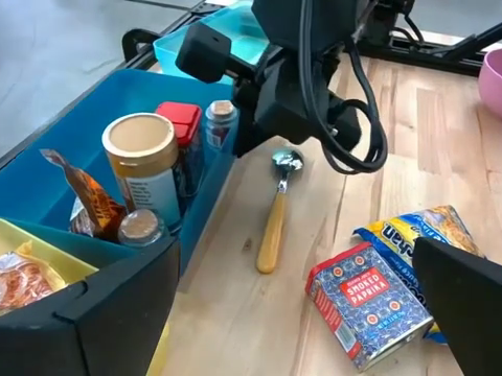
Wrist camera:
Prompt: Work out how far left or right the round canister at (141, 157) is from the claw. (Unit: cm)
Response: left by 11.1 cm

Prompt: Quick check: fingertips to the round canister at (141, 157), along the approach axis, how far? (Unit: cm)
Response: around 16.2 cm

